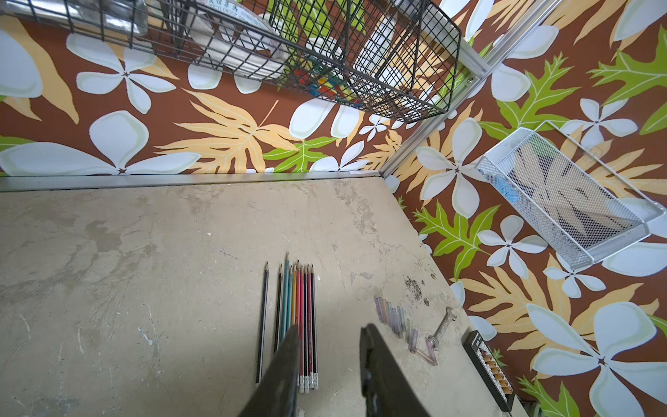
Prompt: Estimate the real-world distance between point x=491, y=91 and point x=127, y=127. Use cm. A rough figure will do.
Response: 79 cm.

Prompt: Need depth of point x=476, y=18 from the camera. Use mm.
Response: 477 mm.

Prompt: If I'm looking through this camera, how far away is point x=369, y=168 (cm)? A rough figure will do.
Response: 82 cm.

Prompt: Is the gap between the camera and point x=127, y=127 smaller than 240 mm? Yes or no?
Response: No.

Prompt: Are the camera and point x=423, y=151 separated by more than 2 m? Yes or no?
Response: No.

